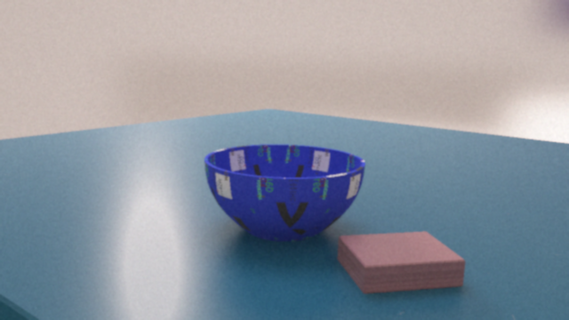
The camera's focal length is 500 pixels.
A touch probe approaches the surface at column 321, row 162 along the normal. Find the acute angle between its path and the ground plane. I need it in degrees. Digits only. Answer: 10
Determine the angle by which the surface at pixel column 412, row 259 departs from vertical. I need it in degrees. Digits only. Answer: 88
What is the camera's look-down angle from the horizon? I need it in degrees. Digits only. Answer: 12
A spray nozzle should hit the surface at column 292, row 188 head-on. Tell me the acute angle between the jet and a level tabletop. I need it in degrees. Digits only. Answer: 4
